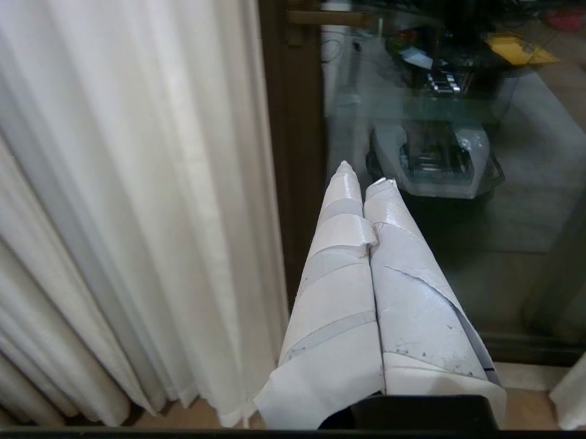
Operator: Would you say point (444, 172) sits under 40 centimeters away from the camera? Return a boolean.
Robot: False
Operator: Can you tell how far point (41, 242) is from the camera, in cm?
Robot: 73.8
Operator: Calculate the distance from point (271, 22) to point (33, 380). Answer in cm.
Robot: 103.8
